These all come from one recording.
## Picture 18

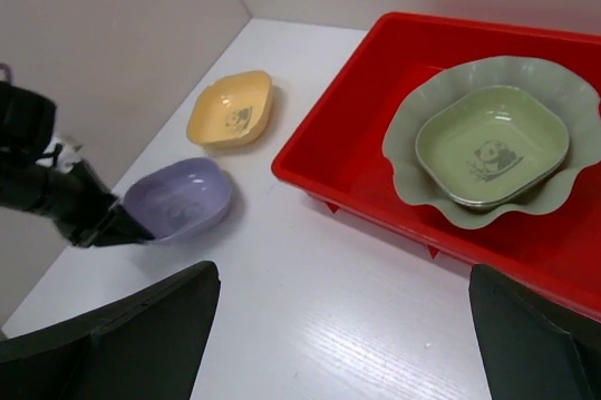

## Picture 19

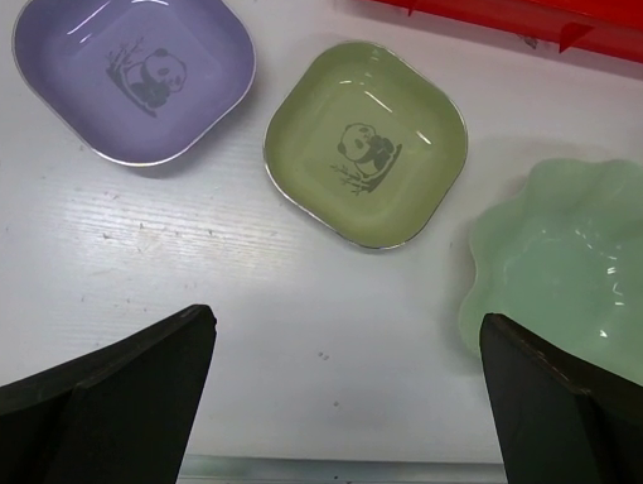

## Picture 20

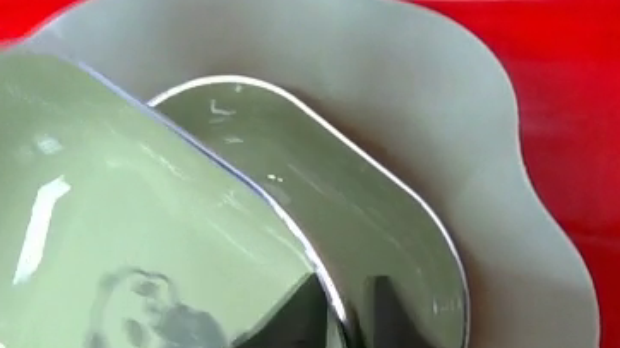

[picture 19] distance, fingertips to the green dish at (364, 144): 28.6 cm
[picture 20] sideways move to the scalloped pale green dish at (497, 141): 3.7 cm to the right
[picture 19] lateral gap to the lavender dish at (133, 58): 17.4 cm to the left
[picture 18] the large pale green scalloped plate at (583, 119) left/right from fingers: 23.1 cm to the right
